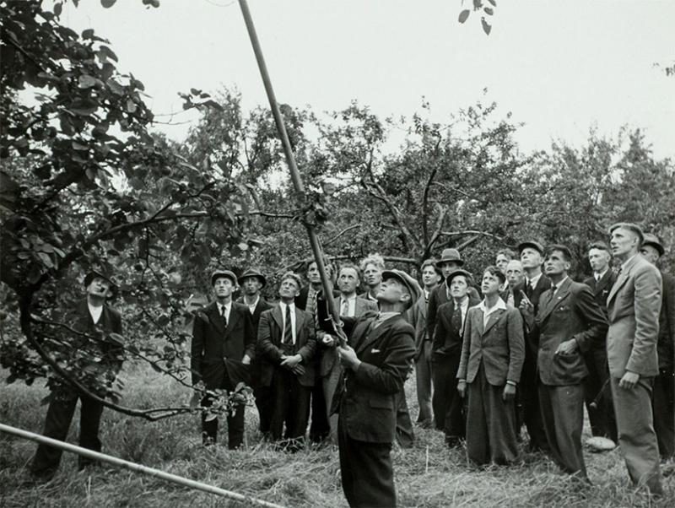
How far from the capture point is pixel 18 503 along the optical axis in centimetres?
451

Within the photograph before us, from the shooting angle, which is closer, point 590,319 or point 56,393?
point 56,393

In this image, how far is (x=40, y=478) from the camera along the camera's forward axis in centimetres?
523

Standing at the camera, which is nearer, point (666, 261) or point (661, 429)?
point (661, 429)

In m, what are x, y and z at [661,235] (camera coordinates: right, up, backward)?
(9.32, 0.55, -18.81)

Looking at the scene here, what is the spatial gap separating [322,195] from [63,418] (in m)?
3.82

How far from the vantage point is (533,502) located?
15.5 ft

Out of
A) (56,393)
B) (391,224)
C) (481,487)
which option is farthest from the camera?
(391,224)

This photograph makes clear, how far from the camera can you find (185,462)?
223 inches

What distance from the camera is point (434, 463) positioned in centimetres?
601

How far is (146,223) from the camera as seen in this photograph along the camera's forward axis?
3668 millimetres

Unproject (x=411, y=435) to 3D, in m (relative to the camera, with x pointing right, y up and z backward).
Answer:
(0.76, -1.86, -6.75)

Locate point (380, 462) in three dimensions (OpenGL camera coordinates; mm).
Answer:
(270, -1322, -4148)

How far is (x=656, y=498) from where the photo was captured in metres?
4.42

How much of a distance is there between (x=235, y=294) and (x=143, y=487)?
6.66m

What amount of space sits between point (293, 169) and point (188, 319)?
160 cm

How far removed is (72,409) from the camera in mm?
5680

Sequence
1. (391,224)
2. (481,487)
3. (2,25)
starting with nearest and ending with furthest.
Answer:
(2,25) → (481,487) → (391,224)

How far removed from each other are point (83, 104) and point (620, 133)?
36.8 meters

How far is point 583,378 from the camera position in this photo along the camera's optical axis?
5.21 meters

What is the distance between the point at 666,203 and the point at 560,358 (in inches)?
789

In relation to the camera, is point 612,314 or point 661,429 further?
point 661,429

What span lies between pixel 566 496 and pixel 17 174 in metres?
4.23
